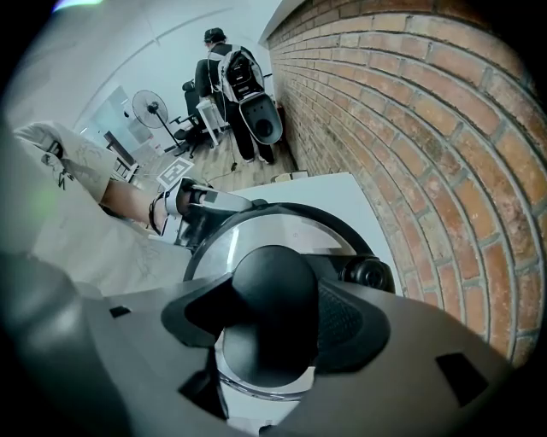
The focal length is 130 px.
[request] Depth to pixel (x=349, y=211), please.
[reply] I'd estimate 39.0 cm.
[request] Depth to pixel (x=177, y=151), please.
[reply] I'd estimate 238.5 cm.
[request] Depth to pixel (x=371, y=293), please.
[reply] I'd estimate 6.1 cm.
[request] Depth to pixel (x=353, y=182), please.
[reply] I'd estimate 44.1 cm.
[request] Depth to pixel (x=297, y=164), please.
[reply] I'd estimate 143.1 cm.
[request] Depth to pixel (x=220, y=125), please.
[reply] I'd estimate 226.6 cm.
